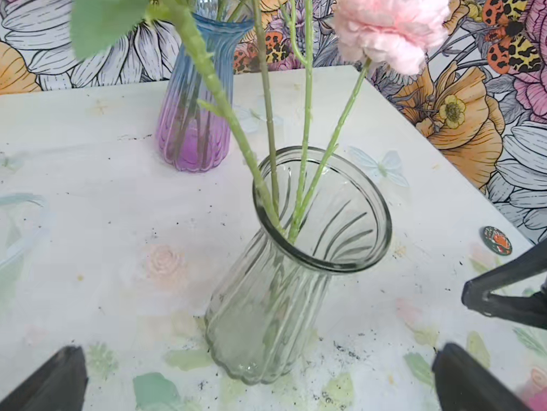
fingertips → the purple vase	0.409 meters
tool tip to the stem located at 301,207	0.190 meters
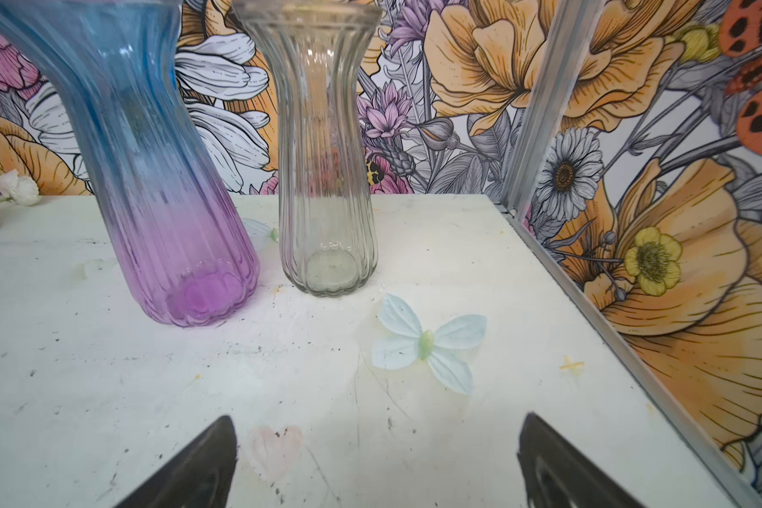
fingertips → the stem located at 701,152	0.361 meters
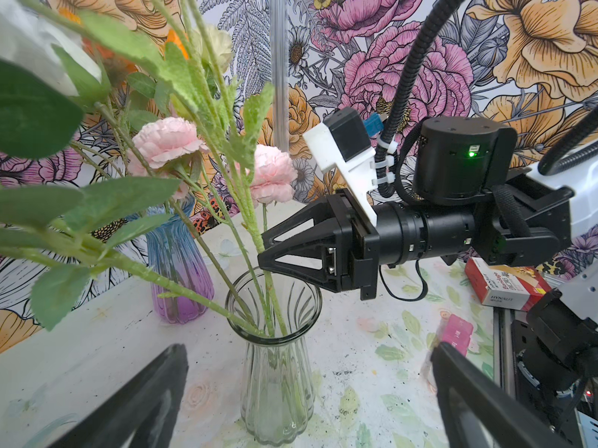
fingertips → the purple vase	0.394 meters
